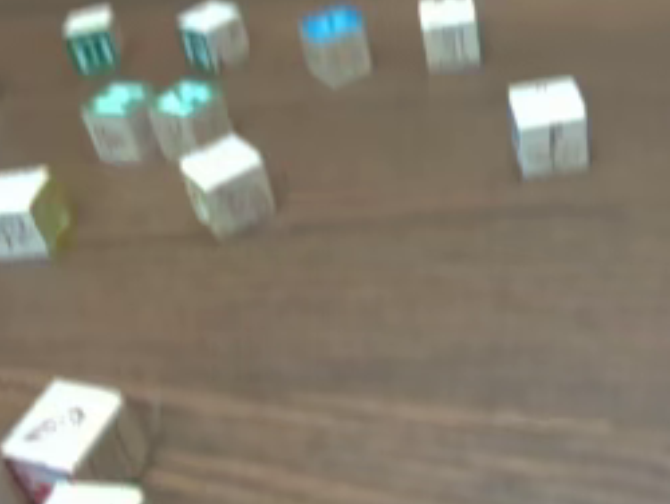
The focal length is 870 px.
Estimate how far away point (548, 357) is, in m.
0.307
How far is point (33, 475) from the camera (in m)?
0.275
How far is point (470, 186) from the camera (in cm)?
40.0
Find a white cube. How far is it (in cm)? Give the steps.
Location: (548, 108)
Opposite edges: (545, 79), (553, 172)
Span in pixels = √((553 - 545)² + (172 - 79)²) = 93 px
Real span ≈ 4.4 cm
Distance = focal length × real span / span in pixels = 870 × 4.4 / 93 = 41.2 cm
